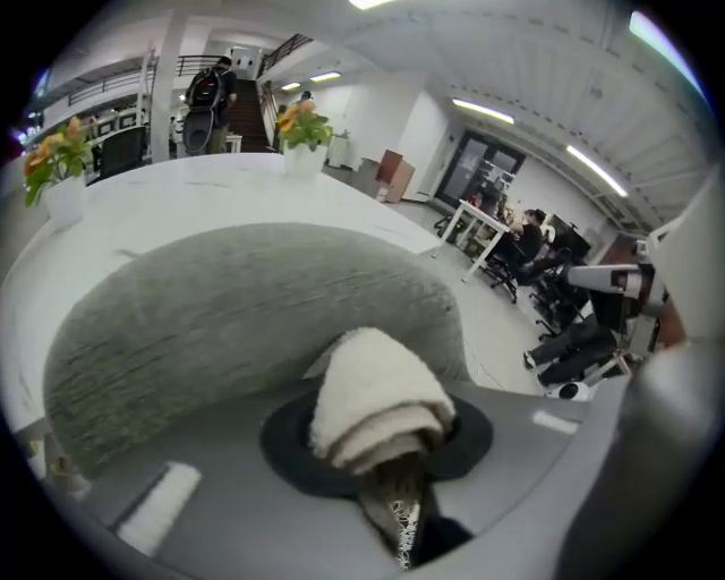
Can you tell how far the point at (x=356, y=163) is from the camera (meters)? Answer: Approx. 3.41 meters.
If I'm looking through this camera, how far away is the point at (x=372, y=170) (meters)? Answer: Approx. 2.90 meters.
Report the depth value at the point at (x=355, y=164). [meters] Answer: Approx. 3.44 meters.
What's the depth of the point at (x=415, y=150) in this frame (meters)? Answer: Approx. 2.99 meters.
